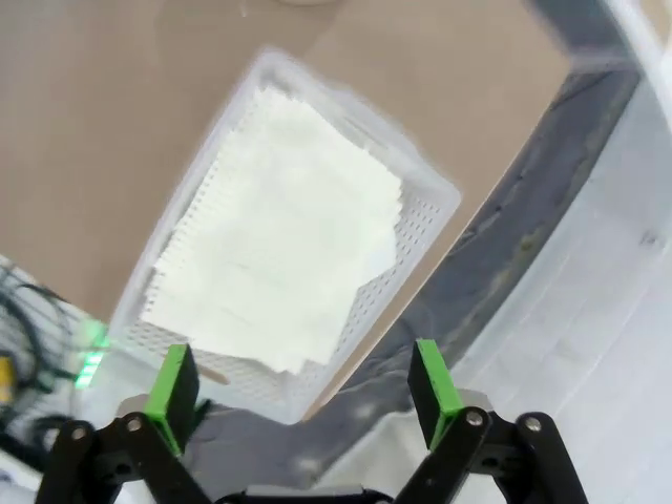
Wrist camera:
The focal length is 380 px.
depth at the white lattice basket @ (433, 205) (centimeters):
36
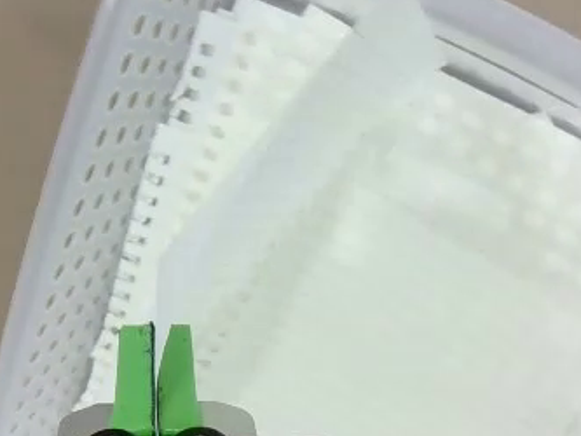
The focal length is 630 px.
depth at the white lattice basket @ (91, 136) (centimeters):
18
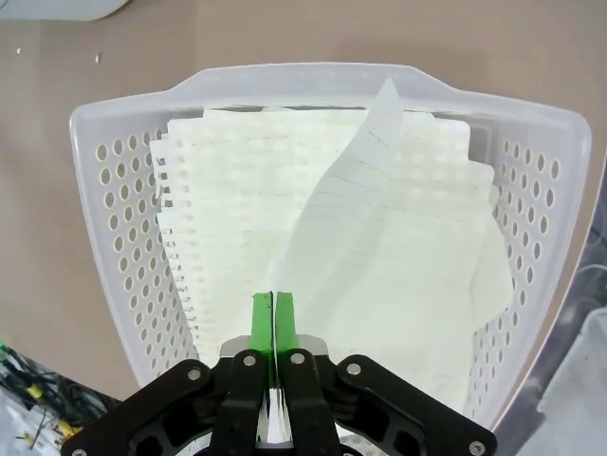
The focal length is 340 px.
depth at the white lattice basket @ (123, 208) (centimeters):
16
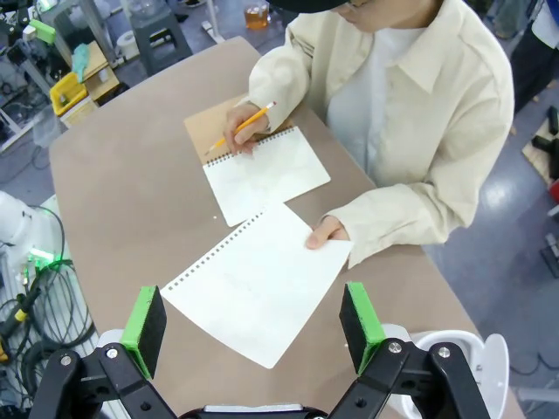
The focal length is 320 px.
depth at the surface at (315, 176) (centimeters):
59
